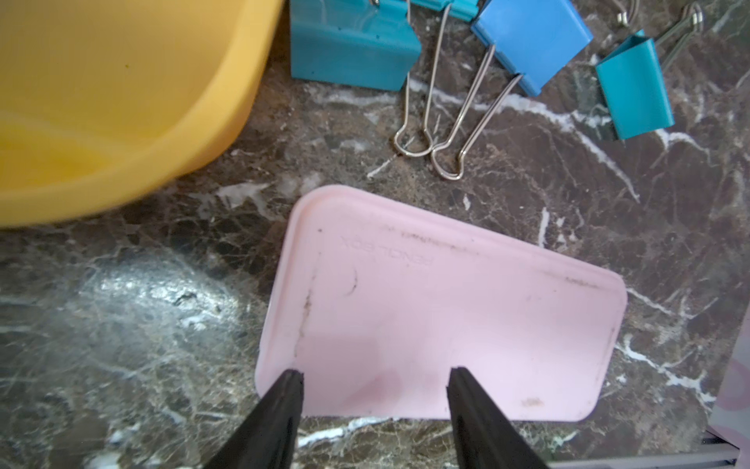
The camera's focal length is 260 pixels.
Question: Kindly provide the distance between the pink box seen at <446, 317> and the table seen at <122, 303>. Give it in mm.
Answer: 137 millimetres.

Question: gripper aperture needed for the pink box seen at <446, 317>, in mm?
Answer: 87 millimetres.

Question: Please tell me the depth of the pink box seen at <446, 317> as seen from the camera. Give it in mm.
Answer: 119 millimetres.

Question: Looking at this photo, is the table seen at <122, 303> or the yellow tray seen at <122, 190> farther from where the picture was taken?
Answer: The table.

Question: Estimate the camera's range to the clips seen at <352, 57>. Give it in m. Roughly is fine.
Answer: 0.11 metres.

